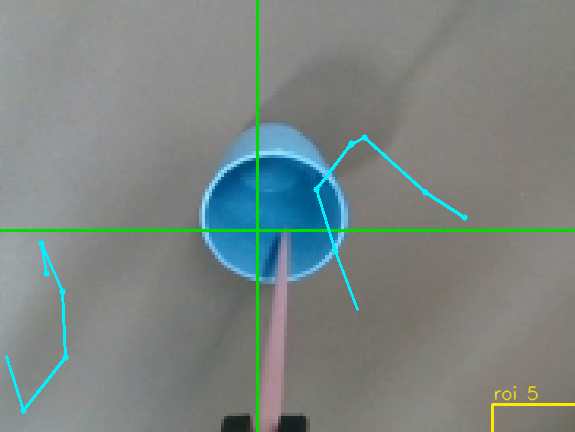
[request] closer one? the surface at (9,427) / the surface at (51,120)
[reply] The surface at (51,120)
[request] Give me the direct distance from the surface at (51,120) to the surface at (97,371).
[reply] Approximately 0.204 meters
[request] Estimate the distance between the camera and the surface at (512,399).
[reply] Approximately 0.508 meters
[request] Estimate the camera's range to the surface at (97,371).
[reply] Approximately 0.475 meters
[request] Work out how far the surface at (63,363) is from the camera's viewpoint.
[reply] Approximately 0.470 meters
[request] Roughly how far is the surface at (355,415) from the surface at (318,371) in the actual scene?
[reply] Approximately 0.059 meters
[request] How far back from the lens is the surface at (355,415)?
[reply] Approximately 0.506 meters
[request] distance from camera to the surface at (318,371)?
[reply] Approximately 0.486 meters
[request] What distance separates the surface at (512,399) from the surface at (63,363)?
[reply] Approximately 0.380 meters
